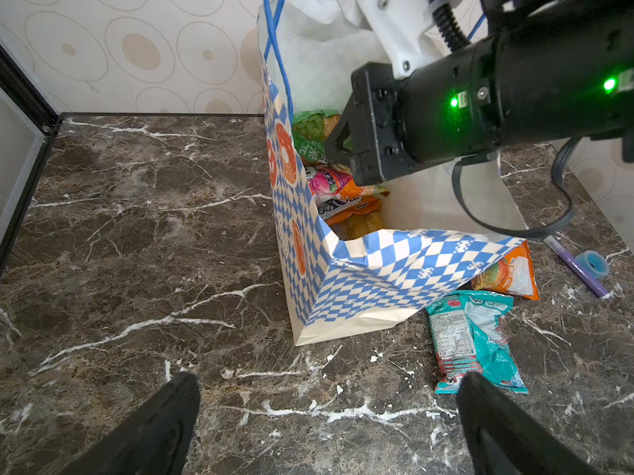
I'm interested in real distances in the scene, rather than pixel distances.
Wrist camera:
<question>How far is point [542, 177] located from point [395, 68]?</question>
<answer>roughly 644 mm</answer>
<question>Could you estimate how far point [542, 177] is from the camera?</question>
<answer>I'd estimate 601 mm.</answer>
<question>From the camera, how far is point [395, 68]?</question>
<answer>Estimated at 170 mm.</answer>
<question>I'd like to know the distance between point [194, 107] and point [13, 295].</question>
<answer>About 423 mm, straight-line.</answer>
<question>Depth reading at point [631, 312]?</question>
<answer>Approximately 463 mm.</answer>
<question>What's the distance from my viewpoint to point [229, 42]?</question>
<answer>Somewhere near 496 mm.</answer>
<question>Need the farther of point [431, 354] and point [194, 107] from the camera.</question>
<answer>The farther one is point [194, 107].</answer>
